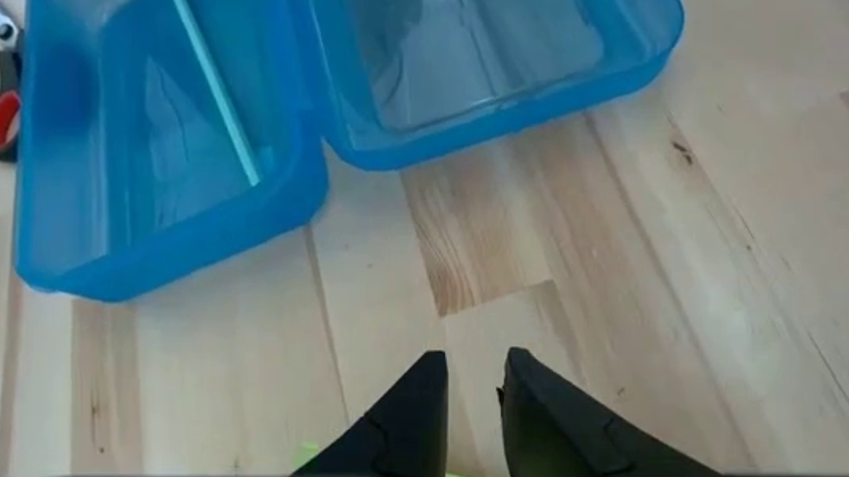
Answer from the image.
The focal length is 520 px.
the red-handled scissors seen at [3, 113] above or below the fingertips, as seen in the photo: above
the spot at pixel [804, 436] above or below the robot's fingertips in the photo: below
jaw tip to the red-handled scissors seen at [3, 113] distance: 0.338 m
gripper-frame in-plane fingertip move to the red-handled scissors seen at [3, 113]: left 0.254 m, up 0.046 m
